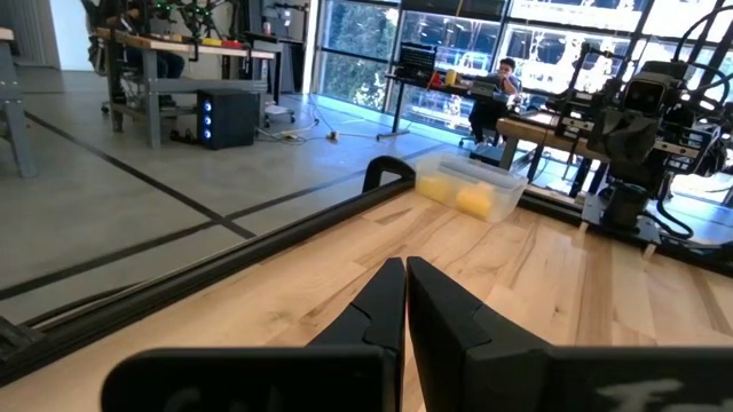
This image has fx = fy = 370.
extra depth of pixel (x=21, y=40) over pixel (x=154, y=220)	7 feet
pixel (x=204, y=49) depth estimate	10 feet
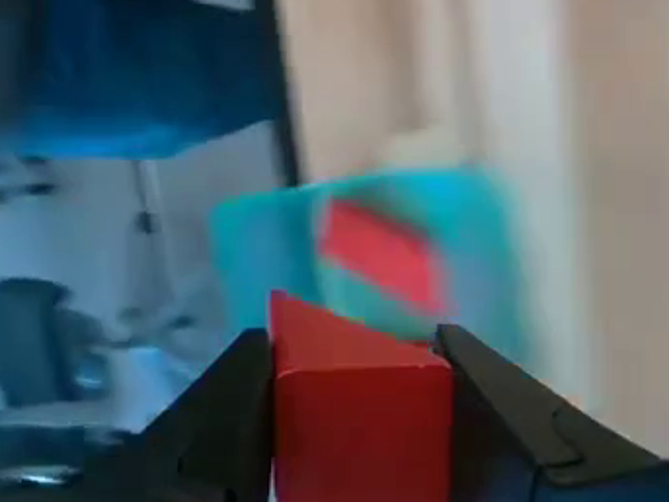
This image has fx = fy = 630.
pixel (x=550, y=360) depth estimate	1 foot
